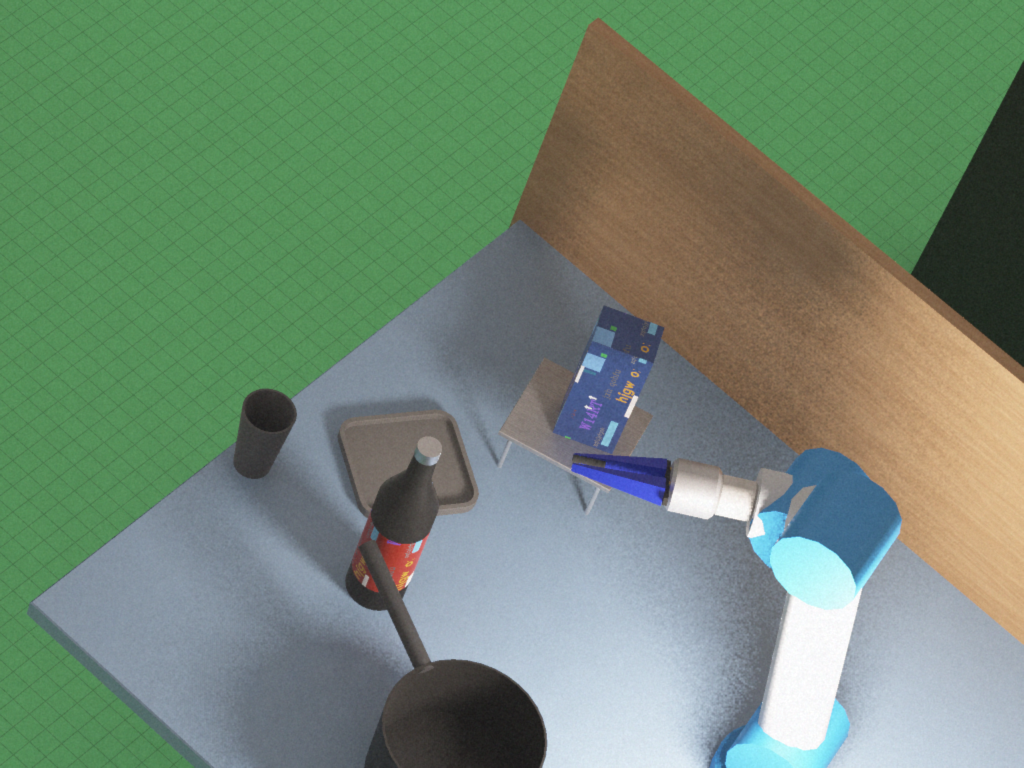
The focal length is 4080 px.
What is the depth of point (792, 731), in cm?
482.8
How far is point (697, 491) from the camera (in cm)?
475.6
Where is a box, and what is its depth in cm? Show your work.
Position in the image: (608, 379)
Edge pixels: (577, 366), (639, 393)
Size in the image = √((639 − 577)² + (393 − 366)²) = 68 px
Real size ≈ 8.4 cm
Distance = focal length × real size ÷ size in the image = 4080 × 8.4 ÷ 68 = 504.0 cm
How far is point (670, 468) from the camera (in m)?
4.794
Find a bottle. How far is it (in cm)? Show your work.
Position in the image: (398, 525)
Edge pixels: (370, 511), (428, 534)
Size in the image = √((428 − 370)² + (534 − 511)²) = 62 px
Real size ≈ 7.5 cm
Distance = focal length × real size ÷ size in the image = 4080 × 7.5 ÷ 62 = 493.5 cm
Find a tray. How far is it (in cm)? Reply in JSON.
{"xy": [393, 449], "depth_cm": 515.2}
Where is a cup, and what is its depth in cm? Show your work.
Position in the image: (262, 431)
Edge pixels: (238, 472), (279, 391)
Size in the image = √((279 − 238)² + (472 − 391)²) = 91 px
Real size ≈ 11.9 cm
Distance = focal length × real size ÷ size in the image = 4080 × 11.9 ÷ 91 = 533.5 cm
